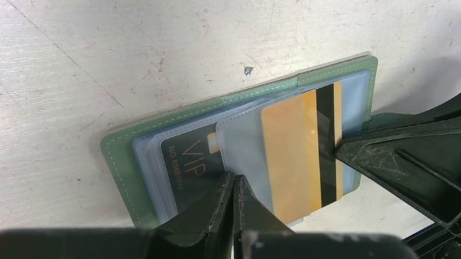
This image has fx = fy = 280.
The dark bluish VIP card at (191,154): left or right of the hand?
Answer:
left
